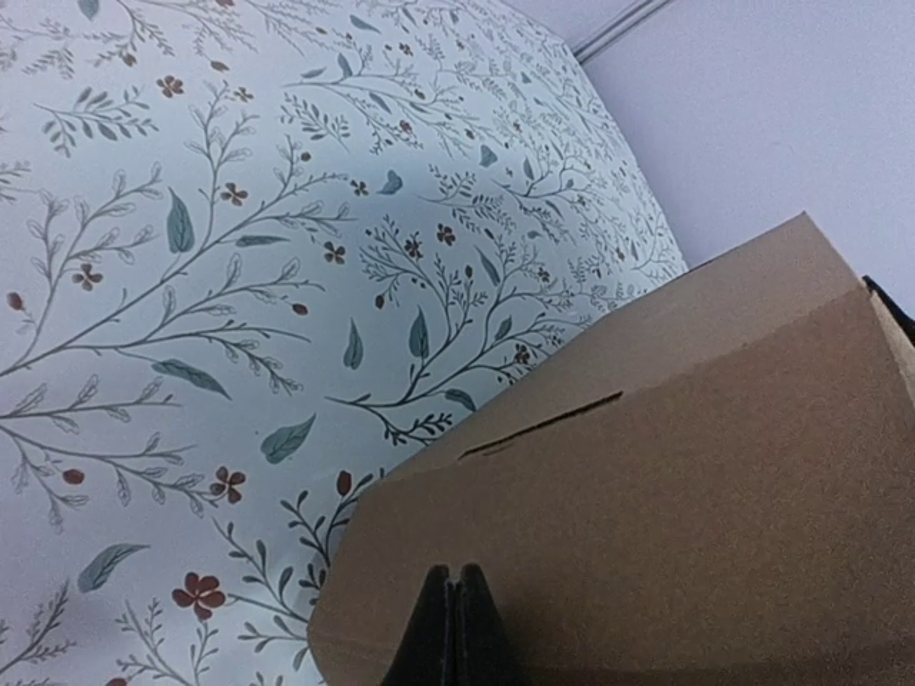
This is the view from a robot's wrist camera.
> Should you shift left or right to be lined up with the cardboard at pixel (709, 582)?
right
